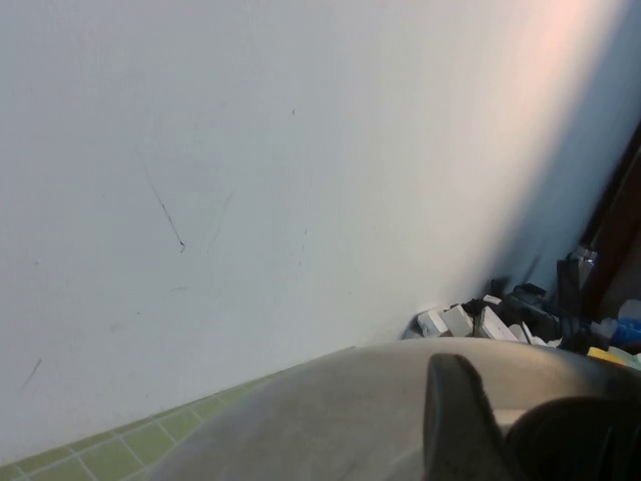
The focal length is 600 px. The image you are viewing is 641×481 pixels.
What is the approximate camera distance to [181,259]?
50.6cm

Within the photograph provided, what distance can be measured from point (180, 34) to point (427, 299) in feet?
2.41

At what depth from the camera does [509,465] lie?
0.07 meters

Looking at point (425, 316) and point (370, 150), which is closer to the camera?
point (370, 150)

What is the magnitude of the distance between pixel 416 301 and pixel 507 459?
0.94 meters

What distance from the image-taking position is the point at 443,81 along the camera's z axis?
2.217 ft

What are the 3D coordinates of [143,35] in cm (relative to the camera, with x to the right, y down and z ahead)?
(-10.6, -13.1, 37.4)

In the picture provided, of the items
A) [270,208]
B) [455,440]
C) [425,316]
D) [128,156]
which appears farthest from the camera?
[425,316]

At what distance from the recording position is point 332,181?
24.30 inches

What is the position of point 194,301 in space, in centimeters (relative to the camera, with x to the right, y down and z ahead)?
(-11.1, 4.7, 54.9)

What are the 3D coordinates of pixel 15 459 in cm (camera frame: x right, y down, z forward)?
(-23.7, 16.6, 47.9)

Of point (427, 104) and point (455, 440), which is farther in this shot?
point (427, 104)

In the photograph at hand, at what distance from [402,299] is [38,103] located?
68.6 centimetres

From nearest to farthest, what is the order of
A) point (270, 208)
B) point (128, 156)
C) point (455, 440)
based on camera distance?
1. point (455, 440)
2. point (128, 156)
3. point (270, 208)

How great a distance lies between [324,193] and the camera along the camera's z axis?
2.026 ft

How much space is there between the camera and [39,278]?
15.97 inches

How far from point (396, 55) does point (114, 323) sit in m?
0.35

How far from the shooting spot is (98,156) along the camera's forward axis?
0.39 m

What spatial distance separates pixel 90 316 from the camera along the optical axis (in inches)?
18.11

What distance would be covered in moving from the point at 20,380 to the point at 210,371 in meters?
0.23

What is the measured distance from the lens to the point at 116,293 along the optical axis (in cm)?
46.9

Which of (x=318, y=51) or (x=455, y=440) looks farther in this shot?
(x=318, y=51)

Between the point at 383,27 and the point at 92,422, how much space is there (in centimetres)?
43.4
